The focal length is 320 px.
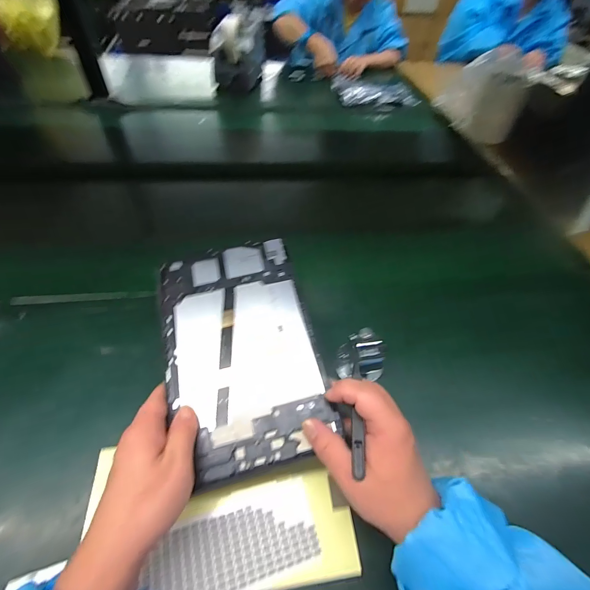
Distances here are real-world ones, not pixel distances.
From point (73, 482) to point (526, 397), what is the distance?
0.85 metres

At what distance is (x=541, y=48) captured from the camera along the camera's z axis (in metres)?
1.03

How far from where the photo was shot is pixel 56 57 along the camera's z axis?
3.299 feet

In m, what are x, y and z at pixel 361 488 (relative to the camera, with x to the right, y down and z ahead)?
(0.051, 0.149, 0.251)

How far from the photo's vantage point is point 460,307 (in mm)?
845

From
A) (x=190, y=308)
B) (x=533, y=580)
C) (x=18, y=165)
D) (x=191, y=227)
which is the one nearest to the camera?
(x=533, y=580)

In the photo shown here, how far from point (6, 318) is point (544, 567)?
1.916ft

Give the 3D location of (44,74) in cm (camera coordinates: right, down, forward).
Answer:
(-79.4, -70.2, 97.5)

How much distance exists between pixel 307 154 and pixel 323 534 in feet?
3.44

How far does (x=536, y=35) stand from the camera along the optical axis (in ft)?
3.40

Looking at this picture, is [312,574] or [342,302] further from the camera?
[342,302]

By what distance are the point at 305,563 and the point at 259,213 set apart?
2.862ft

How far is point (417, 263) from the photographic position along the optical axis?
3.005 ft

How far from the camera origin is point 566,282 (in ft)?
1.99

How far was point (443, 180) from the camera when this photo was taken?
83.1 cm

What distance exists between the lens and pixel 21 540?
0.28 meters

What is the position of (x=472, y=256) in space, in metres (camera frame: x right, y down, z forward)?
(0.446, -0.100, 0.800)

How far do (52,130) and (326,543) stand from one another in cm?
136.7

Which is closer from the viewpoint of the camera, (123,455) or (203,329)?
(123,455)

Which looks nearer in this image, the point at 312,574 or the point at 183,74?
the point at 312,574

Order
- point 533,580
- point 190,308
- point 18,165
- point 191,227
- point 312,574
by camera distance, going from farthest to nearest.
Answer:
point 18,165 > point 191,227 > point 190,308 > point 312,574 > point 533,580

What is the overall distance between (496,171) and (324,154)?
539 millimetres

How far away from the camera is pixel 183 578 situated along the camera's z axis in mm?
266
